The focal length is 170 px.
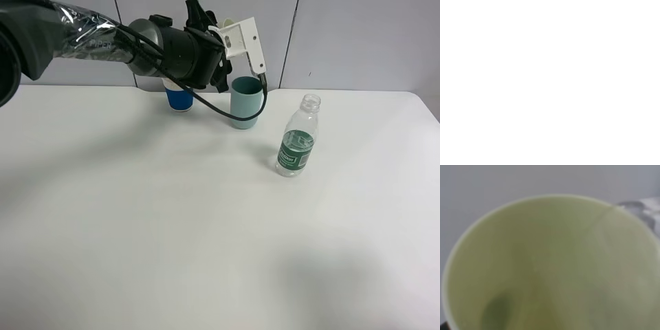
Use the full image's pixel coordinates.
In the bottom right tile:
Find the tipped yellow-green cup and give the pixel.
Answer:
(543, 261)

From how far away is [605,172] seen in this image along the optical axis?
0.956ft

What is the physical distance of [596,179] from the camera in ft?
0.942

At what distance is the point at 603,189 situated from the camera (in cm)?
28.8
